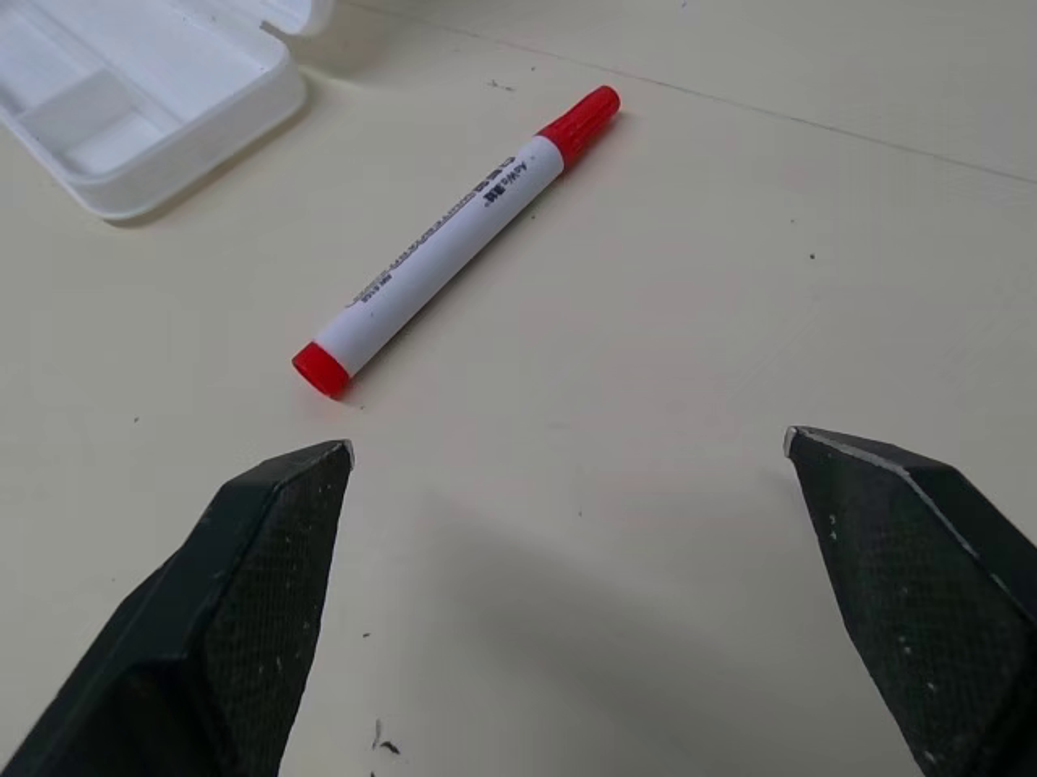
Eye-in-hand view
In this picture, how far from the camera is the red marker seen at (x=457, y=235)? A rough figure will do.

17 centimetres

